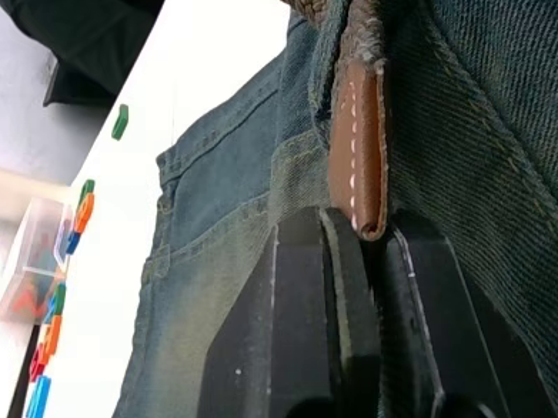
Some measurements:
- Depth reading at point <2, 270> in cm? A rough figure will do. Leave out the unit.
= 75
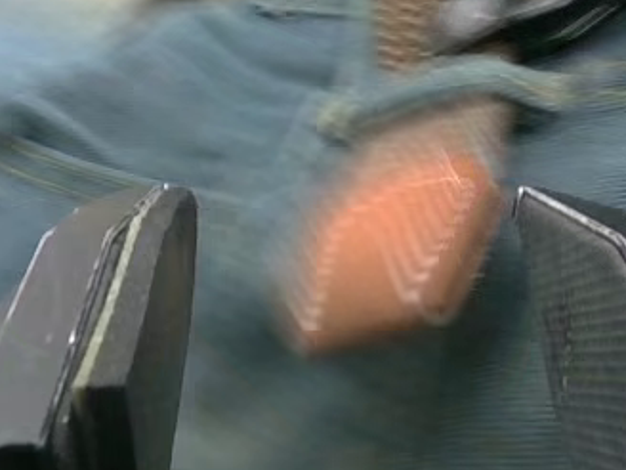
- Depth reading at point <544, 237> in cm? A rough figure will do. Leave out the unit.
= 10
